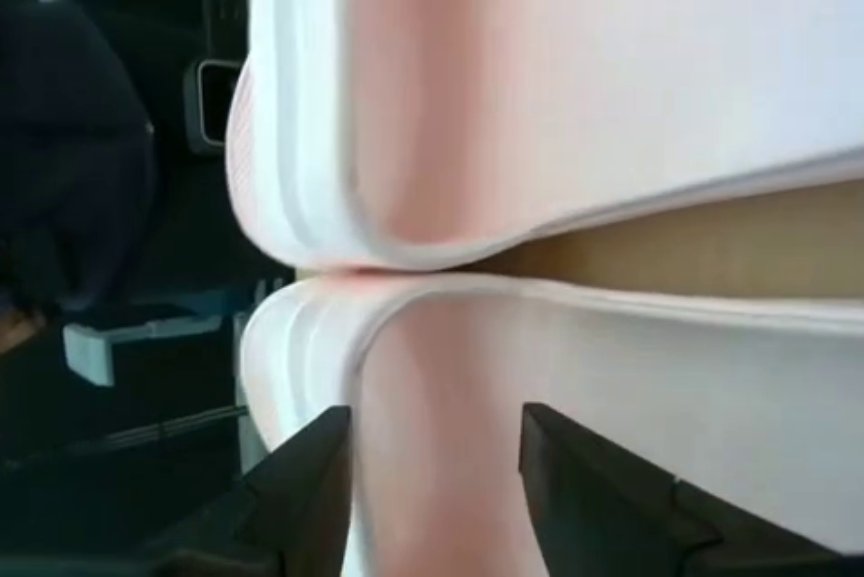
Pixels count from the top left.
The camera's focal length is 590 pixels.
From the current fingertip position, the shelved pink slide at (776, 397) is reached by moving 2.4 inches right, 0.3 inches up and 0.2 inches back.
